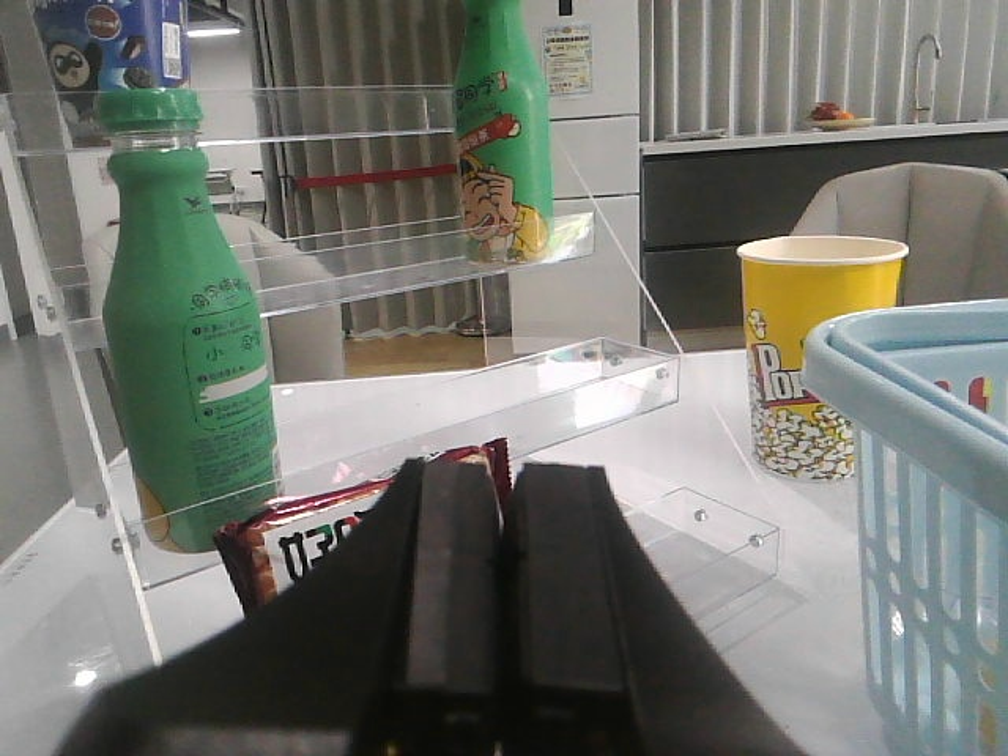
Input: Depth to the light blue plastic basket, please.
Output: Roughly 10.1in.
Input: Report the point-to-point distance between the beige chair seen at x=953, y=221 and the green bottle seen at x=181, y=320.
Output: Roughly 63.1in.
